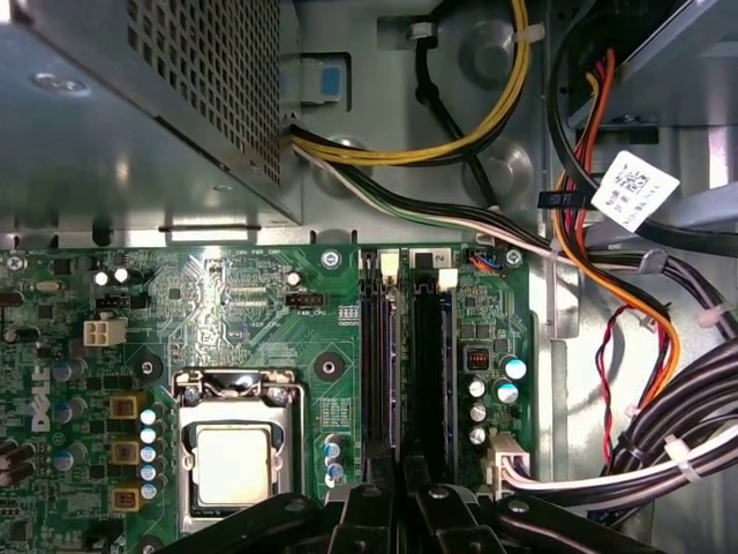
- Would you say the surface at <435, 164> lies more than 0.075m from where the camera is?
- Yes
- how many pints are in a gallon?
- eight pints
- The processor socket at <236, 456> farther than the power supply at <138, 104> by? [m] No need to be exact. Tell me briefly.
- Close to 0.11m.
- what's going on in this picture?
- it's a view from above into an open desktop computer, with a green circuit board, a metal box, bundles of cables and a black gripper reaching in at the bottom.
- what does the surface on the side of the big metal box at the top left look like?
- it's covered in a grid of small holes, like a vent.
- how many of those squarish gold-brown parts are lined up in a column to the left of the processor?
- three of them
